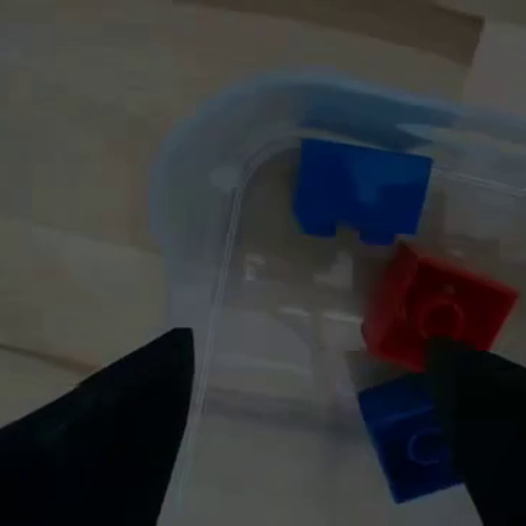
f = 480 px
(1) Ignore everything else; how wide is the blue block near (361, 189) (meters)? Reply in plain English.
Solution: That'd be about 0.021 m.
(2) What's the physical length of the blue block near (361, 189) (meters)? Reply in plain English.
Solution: My estimate is 0.033 m.
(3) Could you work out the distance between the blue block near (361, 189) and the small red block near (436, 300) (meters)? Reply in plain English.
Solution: Approximately 0.039 m.
